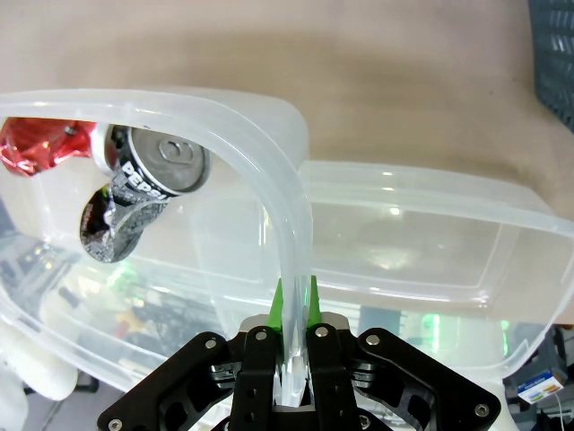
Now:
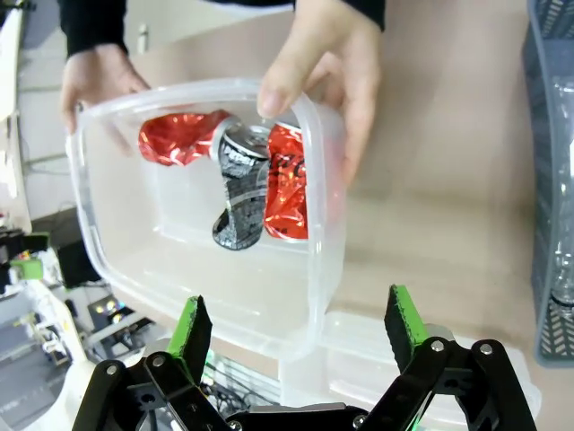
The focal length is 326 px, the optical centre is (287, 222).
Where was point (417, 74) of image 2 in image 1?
out of view
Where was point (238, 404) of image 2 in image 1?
[180, 325]
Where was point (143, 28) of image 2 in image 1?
out of view
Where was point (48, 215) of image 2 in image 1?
out of view
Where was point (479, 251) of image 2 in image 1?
[463, 46]
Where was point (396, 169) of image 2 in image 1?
out of view
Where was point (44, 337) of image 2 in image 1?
out of view
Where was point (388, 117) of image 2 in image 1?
out of view
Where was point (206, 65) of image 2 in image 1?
out of view
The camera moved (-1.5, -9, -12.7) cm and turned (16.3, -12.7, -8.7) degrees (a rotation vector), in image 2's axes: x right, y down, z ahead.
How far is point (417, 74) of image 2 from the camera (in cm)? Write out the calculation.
In image 1: out of view, so can't triangulate
Depth by eye ≈ 31.0 cm
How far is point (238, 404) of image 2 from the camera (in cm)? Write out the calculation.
In image 1: (180, 325)
Lens distortion: too large to triangulate
Depth by eye ≈ 86.4 cm
